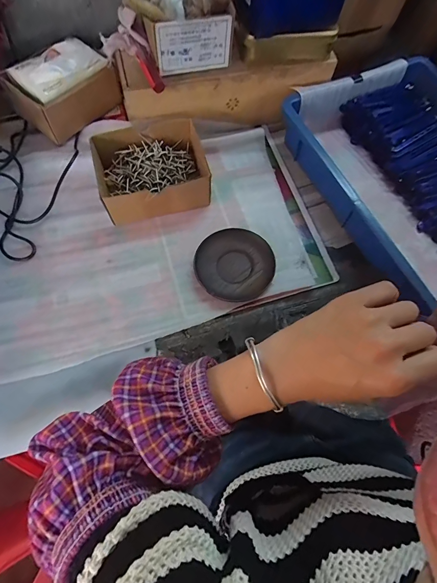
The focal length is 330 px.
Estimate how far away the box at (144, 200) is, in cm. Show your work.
Edges: (96, 182), (206, 158)
Physical size ≈ 17.4 cm
Size in the image = √((206 - 96)² + (182 - 158)²) = 113 px
Distance from the camera = focal length · physical size / size in the image = 330 · 17.4 / 113 = 50.8 cm
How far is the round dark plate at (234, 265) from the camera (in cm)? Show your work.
Edges: (193, 265), (275, 265)
Physical size ≈ 12.1 cm
Size in the image = 275 - 193 = 82 px
Distance from the camera = focal length · physical size / size in the image = 330 · 12.1 / 82 = 48.7 cm
